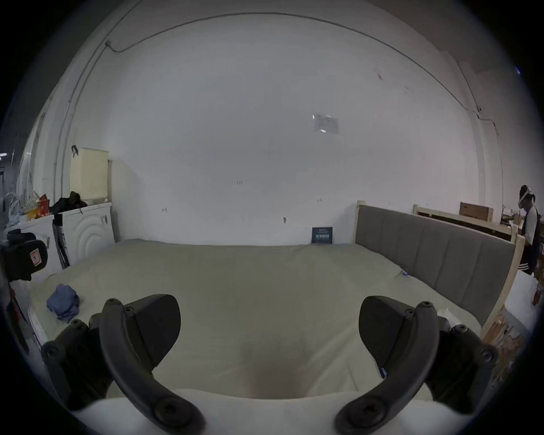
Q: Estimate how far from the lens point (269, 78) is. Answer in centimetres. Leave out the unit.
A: 100.1
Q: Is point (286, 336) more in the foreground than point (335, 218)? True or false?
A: true
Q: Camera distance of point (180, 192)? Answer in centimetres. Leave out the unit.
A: 110.8
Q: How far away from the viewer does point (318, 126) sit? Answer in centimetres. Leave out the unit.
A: 110.6
